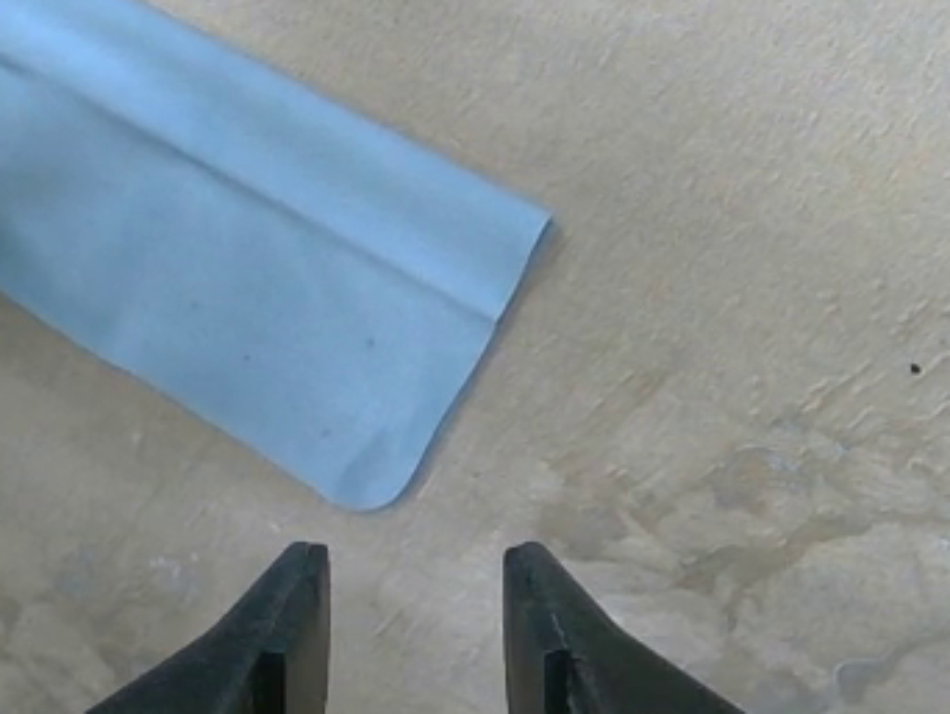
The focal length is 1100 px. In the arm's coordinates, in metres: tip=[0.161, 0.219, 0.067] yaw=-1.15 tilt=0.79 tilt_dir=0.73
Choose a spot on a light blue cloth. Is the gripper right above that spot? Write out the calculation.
Light blue cloth: pixel (212, 226)
Where the gripper would land: (509, 491)
Gap right in the picture ≈ -0.058 m
Gap up in the picture ≈ 0.049 m
Picture right, in the arm's axes = (cos(yaw), sin(yaw)) = (cos(-1.15), sin(-1.15)) = (0.408, -0.913)
Picture up, in the arm's axes = (-sin(yaw), cos(yaw)) = (0.913, 0.408)
Move = gap right × picture right + gap up × picture up = -0.058 × (0.408, -0.913) + 0.049 × (0.913, 0.408) = (0.021, 0.073) m
New position = tip + move = (0.161, 0.219) + (0.021, 0.073) = (0.182, 0.292) m
Distance to move = √(0.021² + 0.073²) = 0.076 m
Lined up (within 0.02 m)? 0.076 ≥ 0.02, so no
